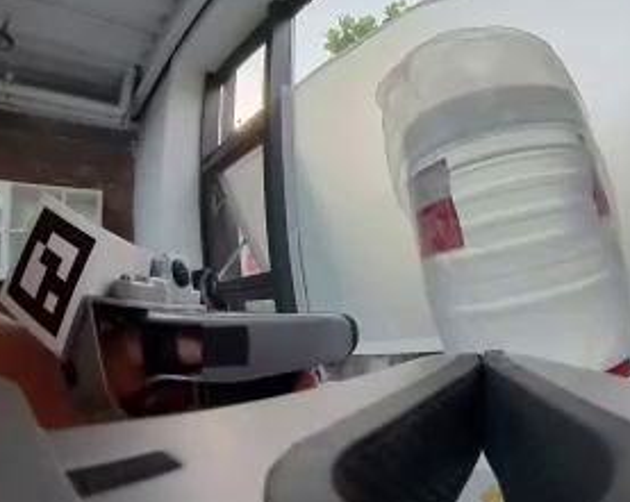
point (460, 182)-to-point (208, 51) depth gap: 1876 mm
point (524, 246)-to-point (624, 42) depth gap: 216 mm
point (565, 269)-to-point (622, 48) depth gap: 243 mm
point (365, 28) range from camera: 1281 mm
